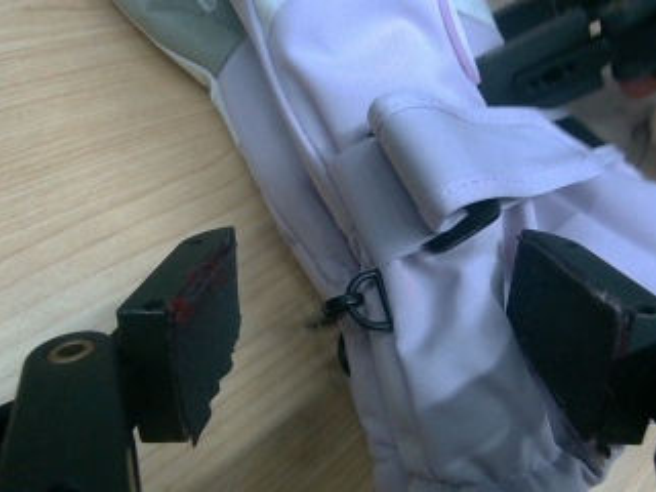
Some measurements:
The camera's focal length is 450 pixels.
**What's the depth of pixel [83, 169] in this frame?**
144 mm

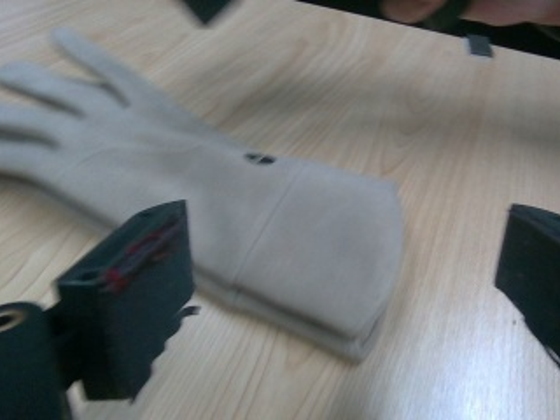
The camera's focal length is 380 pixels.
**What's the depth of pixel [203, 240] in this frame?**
181 mm

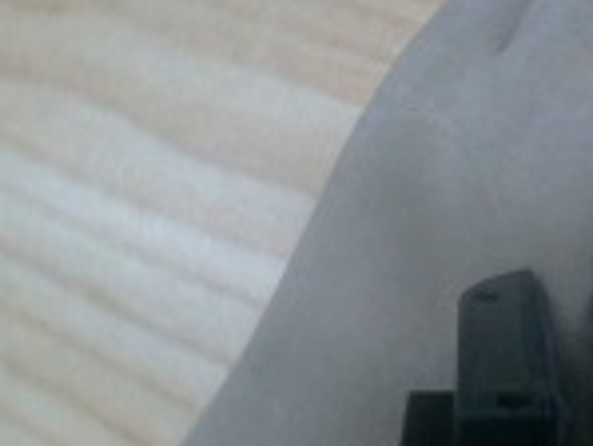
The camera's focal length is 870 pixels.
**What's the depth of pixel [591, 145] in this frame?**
112 mm

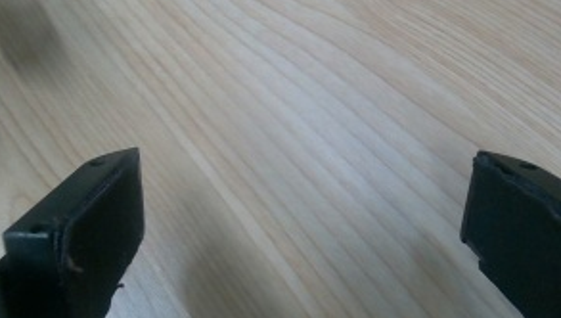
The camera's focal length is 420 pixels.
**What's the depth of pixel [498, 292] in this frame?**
109 mm

